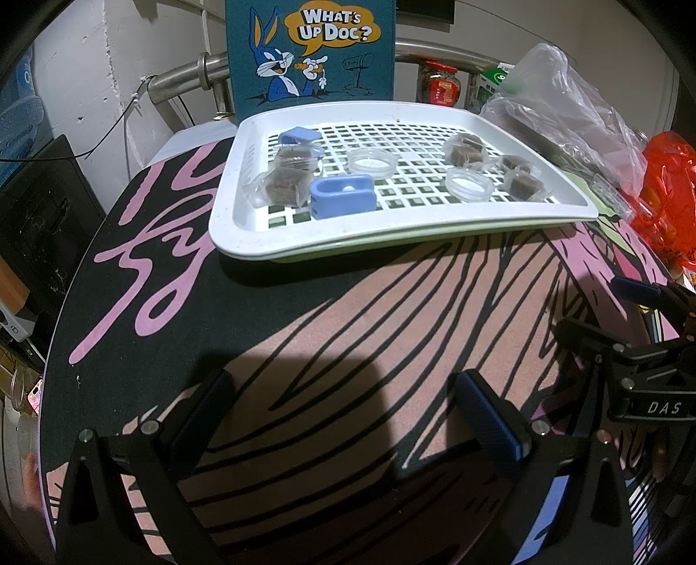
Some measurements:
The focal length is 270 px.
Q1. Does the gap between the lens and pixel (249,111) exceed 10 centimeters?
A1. yes

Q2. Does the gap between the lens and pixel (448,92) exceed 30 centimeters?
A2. yes

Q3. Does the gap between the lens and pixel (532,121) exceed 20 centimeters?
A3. yes

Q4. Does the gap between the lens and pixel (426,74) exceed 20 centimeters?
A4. yes

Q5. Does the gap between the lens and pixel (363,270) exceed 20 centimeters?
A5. no

